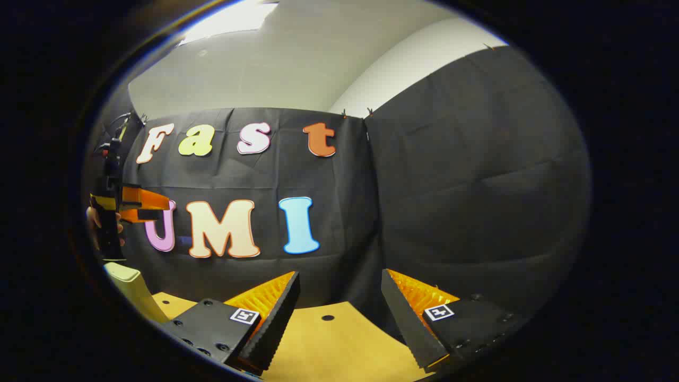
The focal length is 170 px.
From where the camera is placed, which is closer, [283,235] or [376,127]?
[283,235]

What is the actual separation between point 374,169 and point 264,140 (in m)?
0.78

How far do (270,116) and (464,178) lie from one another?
49.27 inches

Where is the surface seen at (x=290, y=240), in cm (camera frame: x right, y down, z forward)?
(-25.1, 26.0, 80.5)

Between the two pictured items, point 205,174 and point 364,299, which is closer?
point 205,174

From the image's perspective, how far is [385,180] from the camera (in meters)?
1.05

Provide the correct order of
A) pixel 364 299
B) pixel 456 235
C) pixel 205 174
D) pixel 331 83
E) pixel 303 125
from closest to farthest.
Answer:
pixel 456 235, pixel 205 174, pixel 364 299, pixel 303 125, pixel 331 83

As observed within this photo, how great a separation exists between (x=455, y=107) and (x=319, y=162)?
866 millimetres

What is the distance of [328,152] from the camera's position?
1104 millimetres

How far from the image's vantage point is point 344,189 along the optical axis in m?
1.04

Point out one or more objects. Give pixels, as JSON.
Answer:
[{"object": "ceiling light", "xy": [233, 18]}]

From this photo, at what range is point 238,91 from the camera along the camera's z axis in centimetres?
173.6

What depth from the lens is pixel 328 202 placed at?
971 millimetres

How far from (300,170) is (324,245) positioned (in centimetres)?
50.7

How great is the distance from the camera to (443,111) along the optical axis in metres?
0.63

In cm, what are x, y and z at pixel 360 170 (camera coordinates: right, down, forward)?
(13.5, -19.1, 111.9)

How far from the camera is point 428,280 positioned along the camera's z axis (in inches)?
26.29

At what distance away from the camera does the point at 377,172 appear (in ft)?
3.72
